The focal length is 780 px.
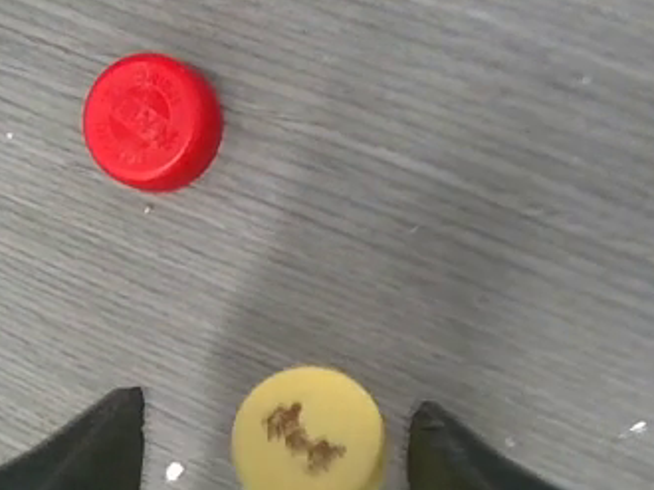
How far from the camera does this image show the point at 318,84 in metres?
0.186

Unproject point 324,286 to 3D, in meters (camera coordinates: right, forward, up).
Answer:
(-0.001, 0.183, -0.010)

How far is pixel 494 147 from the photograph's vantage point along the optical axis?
17.8 centimetres

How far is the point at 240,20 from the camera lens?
18.9cm

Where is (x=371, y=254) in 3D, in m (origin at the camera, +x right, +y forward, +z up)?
(0.010, 0.182, -0.003)

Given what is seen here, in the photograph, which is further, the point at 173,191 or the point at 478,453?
the point at 173,191

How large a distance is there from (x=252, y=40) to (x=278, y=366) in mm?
77

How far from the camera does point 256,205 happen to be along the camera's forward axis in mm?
187

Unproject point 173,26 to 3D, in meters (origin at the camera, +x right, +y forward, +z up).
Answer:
(-0.037, 0.192, 0.053)

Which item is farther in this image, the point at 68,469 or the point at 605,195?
the point at 605,195

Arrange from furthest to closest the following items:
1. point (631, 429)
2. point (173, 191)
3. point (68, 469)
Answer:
point (173, 191), point (631, 429), point (68, 469)

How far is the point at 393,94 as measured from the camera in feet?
0.599

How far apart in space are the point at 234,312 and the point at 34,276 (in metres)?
0.054

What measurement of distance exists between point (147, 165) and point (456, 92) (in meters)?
0.072

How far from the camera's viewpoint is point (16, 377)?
19.6 centimetres

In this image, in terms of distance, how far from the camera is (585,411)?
6.78 inches

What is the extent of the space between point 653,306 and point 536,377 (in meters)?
0.029

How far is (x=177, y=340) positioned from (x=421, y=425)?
7.8 centimetres

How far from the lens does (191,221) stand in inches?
7.46

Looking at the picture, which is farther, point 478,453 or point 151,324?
point 151,324

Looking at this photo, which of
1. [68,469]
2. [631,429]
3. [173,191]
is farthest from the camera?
[173,191]

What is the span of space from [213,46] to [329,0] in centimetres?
3.0

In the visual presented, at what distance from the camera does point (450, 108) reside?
0.180 m
